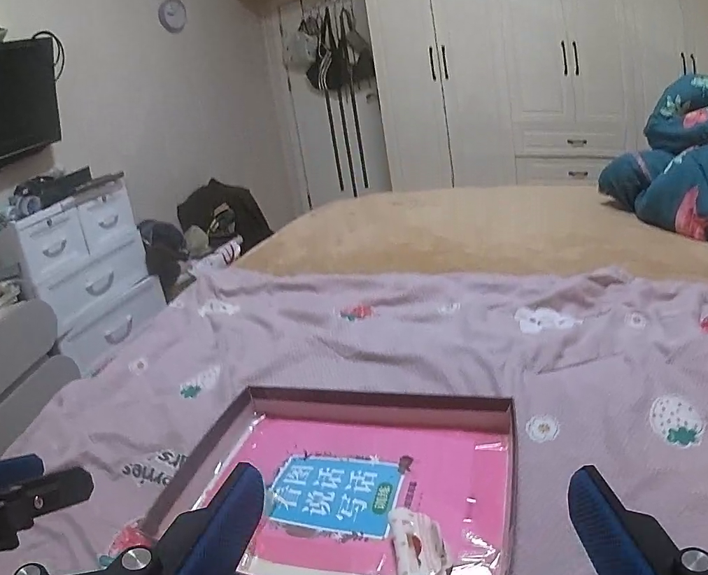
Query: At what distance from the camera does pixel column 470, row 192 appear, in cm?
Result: Depth: 160 centimeters.
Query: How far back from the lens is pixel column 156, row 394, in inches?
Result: I'd estimate 22 inches.
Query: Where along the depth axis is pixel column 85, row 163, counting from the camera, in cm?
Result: About 166 centimeters from the camera.
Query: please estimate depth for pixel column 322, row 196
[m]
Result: About 3.58 meters.
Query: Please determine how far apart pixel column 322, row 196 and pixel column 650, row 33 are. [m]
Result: Around 2.79 meters.
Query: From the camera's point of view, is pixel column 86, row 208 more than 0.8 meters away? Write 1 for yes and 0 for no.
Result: 1
